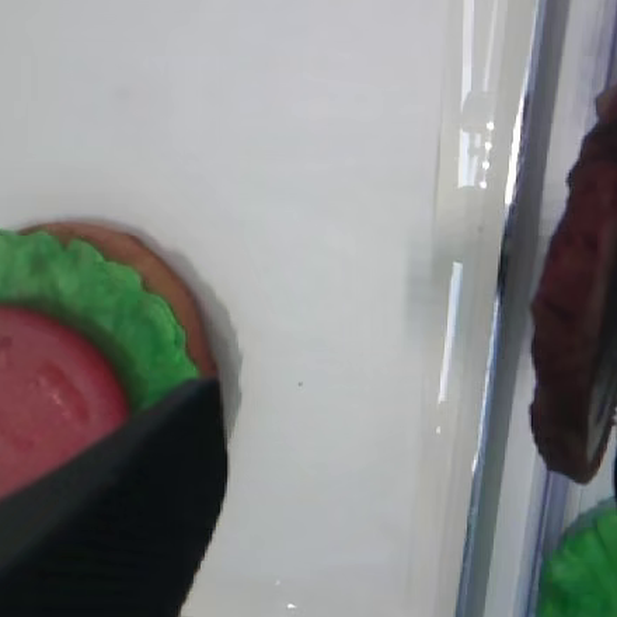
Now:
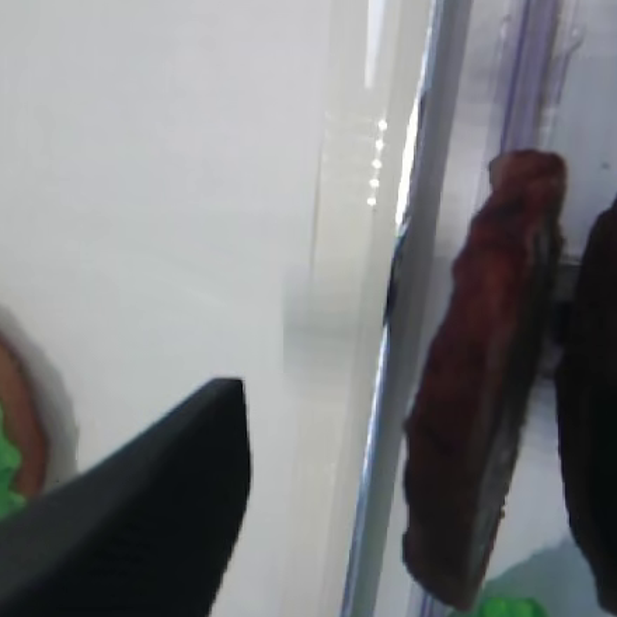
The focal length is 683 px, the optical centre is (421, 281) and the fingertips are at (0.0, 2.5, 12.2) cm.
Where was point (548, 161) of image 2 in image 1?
out of view
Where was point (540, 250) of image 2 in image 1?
out of view
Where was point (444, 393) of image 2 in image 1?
[564, 274]
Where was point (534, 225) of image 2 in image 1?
out of view
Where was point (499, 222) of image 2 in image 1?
[607, 138]
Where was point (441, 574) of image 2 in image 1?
[565, 431]
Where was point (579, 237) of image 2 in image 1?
out of view
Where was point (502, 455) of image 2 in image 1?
[615, 352]
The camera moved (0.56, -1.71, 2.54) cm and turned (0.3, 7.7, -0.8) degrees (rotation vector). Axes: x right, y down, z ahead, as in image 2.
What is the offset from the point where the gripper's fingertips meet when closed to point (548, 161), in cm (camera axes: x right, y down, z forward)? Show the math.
In image 1: out of view, so can't triangulate
Depth ≈ 12.7 cm
Right of the camera = (x - centre x) * depth / focal length = (548 - 421) * 12.7 / 683 = 2.4 cm
Down from the camera = (y - centre y) * depth / focal length = (161 - 281) * 12.7 / 683 = -2.2 cm
From the fingertips = (right, down, depth) - fingertips = (2.4, -2.2, 12.7) - (0.0, 2.5, 12.2) = (2.4, -4.7, 0.5) cm
Between the fingers? no
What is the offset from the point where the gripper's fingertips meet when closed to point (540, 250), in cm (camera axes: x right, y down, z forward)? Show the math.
In image 1: out of view, so can't triangulate
Depth ≈ 12.1 cm
Right of the camera = (x - centre x) * depth / focal length = (540 - 421) * 12.1 / 683 = 2.1 cm
Down from the camera = (y - centre y) * depth / focal length = (250 - 281) * 12.1 / 683 = -0.5 cm
From the fingertips = (right, down, depth) - fingertips = (2.1, -0.5, 12.1) - (0.0, 2.5, 12.2) = (2.1, -3.0, -0.1) cm
Between the fingers? no
